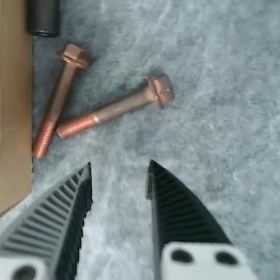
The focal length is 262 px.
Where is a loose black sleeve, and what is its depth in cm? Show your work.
Position in the image: (43, 14)
Endpoints: (26, 18), (59, 18)
Apparent size = 59 - 26 = 33 px
True size ~ 2.0 cm
Depth = focal length * true size / apparent size = 262 * 2.0 / 33 = 15.9 cm
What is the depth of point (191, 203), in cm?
10.0
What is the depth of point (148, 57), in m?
0.16
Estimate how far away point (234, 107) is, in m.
0.15
